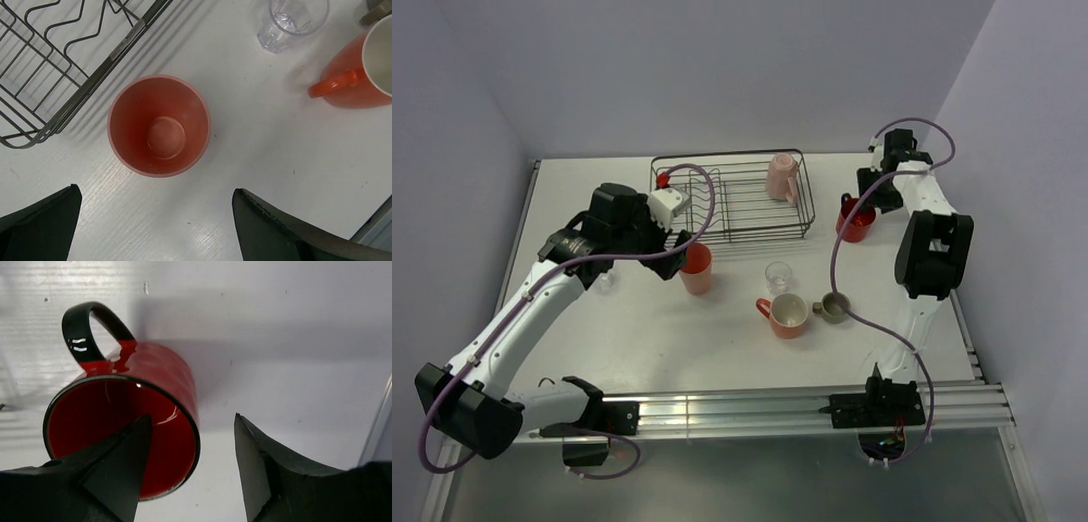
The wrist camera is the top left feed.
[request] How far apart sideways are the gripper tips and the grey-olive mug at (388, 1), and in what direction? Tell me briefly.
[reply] 0.253 metres to the right, roughly.
